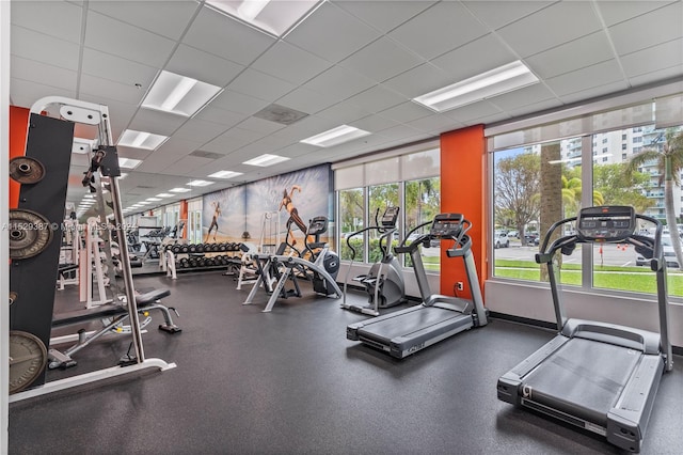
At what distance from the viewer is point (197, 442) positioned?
200 cm

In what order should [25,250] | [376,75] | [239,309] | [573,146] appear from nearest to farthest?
[25,250] → [376,75] → [573,146] → [239,309]

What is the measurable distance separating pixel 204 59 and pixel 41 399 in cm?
303

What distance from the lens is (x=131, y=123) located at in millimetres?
4742

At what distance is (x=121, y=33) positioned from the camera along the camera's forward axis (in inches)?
104

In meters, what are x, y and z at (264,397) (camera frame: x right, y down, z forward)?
(-0.59, 1.29, 2.52)

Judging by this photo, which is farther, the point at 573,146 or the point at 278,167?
the point at 278,167

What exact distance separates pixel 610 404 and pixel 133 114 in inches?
224

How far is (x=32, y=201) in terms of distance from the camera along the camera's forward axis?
8.29 ft

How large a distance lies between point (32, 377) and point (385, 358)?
9.46 feet

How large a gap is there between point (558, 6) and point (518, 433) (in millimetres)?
2932

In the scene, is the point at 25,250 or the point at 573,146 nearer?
the point at 25,250

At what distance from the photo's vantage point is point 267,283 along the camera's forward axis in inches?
251

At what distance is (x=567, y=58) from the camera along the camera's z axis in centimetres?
305

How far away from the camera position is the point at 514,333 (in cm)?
414

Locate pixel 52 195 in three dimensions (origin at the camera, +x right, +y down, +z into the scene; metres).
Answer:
(-2.25, -0.25, 2.60)

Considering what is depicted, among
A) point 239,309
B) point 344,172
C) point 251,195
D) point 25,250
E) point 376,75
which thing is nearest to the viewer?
point 25,250

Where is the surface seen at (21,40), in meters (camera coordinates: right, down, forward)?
(-2.59, -1.52, 2.70)

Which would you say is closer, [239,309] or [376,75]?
[376,75]

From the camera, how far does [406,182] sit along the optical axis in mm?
6398

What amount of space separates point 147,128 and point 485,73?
467 centimetres

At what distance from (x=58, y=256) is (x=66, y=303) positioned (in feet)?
12.5

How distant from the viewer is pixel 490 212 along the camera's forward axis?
505 centimetres
